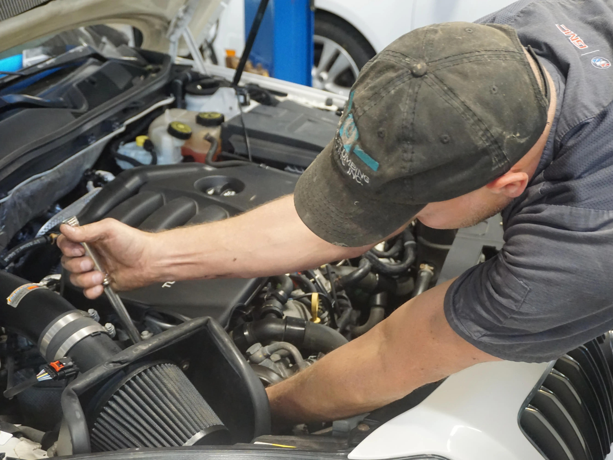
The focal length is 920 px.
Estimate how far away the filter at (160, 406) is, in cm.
118.2
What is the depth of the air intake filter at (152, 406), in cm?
118.2
